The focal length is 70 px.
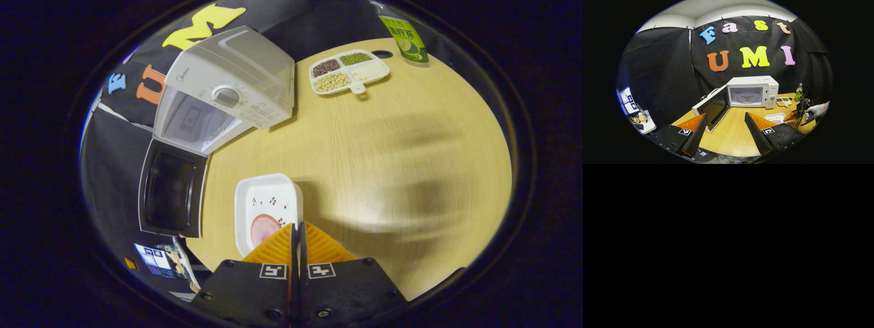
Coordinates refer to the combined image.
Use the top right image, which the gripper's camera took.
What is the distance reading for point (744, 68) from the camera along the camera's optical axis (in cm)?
88.0

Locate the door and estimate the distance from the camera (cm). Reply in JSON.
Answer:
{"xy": [714, 107], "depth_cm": 42.7}

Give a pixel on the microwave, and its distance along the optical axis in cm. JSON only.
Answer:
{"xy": [753, 91], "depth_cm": 69.6}

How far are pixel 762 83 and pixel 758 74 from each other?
400 mm

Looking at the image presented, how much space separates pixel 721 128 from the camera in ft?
1.312

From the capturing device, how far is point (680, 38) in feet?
2.432

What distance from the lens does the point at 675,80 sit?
787 mm

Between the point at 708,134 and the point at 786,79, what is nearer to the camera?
the point at 708,134

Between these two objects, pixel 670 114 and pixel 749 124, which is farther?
pixel 670 114

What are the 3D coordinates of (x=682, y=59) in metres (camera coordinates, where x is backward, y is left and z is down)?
(-0.857, 0.659, -0.390)

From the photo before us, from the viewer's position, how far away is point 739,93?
0.729 meters

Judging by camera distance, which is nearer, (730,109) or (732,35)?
(730,109)

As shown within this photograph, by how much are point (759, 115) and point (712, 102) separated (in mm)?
366

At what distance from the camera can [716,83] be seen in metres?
1.004

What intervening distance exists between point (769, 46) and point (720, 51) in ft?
2.138

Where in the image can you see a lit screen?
(627, 100)

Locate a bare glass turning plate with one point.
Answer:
(747,97)

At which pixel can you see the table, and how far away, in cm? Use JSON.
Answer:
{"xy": [731, 134], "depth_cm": 33.5}

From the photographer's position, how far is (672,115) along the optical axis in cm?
70.2

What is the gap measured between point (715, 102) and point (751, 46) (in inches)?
33.52

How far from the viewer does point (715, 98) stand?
43.6 centimetres

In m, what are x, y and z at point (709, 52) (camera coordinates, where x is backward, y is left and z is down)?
(-0.923, 0.263, -0.506)
